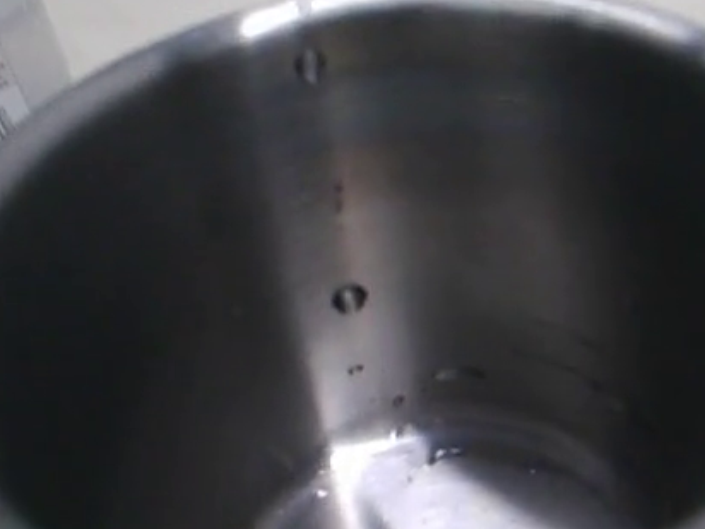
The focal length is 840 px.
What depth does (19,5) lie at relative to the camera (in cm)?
17.8

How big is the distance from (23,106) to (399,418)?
0.11 metres

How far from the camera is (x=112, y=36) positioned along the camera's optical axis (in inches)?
10.97

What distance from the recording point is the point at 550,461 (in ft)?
0.43

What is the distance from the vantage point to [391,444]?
0.443 feet

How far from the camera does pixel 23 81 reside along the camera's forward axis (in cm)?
18.3

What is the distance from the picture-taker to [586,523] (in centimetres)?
12.5

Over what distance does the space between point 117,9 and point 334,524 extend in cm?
22.2

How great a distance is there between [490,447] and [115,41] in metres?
0.20

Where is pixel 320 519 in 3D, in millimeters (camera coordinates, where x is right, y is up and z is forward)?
(-4, -37, 130)

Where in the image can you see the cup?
(380, 240)

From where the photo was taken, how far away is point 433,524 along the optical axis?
12.8 centimetres

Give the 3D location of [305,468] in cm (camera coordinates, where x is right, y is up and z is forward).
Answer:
(-0.7, -3.1, 13.2)

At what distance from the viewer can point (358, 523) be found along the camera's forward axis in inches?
5.06
